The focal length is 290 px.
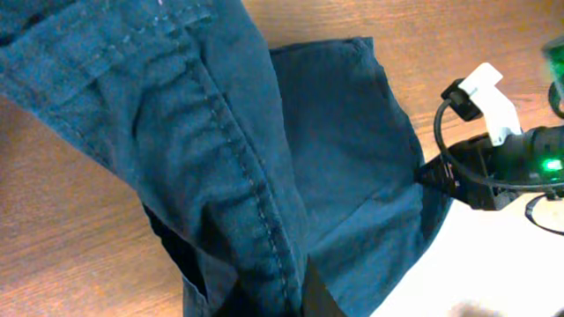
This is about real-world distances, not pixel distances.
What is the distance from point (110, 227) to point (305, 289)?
0.812 ft

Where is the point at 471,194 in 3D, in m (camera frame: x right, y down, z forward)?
(0.185, 0.034, 0.278)

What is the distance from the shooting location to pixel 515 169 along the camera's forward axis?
0.839 ft

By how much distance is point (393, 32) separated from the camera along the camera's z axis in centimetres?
40.5

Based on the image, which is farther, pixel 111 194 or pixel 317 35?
pixel 317 35

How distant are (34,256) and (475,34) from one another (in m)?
0.634

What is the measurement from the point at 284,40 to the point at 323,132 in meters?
0.124

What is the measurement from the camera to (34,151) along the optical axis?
24.5cm

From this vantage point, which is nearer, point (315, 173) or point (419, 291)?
point (315, 173)

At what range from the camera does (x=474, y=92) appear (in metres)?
0.278

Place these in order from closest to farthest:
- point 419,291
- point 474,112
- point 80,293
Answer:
1. point 80,293
2. point 474,112
3. point 419,291

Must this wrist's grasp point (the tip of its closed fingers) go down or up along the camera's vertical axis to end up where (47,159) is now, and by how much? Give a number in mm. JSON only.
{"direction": "up", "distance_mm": 33}

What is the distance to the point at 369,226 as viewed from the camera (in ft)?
1.071

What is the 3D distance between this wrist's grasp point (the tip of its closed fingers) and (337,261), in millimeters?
229

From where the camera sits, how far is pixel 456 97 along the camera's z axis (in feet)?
0.950

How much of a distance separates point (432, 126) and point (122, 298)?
1.351ft

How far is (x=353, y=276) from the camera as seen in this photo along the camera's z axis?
30.7cm

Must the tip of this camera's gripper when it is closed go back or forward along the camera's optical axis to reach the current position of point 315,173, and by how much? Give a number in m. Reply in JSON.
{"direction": "forward", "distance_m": 0.216}

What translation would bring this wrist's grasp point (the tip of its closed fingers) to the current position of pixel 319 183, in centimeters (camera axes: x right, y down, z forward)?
(4.0, -0.7, 21.7)

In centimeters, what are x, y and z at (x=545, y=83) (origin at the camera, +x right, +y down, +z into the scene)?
(46.0, -13.4, 49.8)

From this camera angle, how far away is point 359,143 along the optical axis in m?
0.340

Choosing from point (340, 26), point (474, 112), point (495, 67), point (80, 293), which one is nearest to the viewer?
point (80, 293)

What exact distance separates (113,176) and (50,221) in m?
0.059

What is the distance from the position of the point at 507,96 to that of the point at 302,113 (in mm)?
373

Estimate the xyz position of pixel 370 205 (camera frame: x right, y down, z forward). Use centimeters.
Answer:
(10.1, 5.4, 33.1)

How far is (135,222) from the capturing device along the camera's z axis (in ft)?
0.851

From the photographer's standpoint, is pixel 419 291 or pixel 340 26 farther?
pixel 340 26
